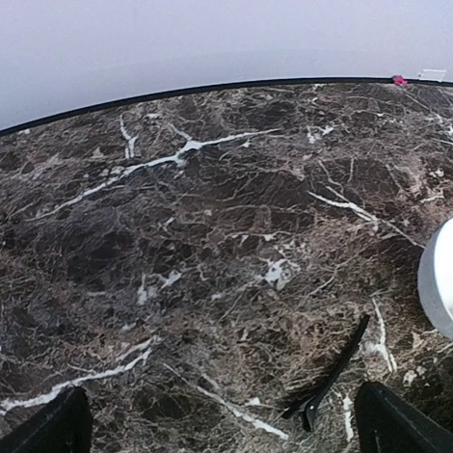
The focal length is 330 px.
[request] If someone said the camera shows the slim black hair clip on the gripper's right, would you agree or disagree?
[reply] Agree.
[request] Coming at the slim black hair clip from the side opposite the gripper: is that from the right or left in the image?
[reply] Right.
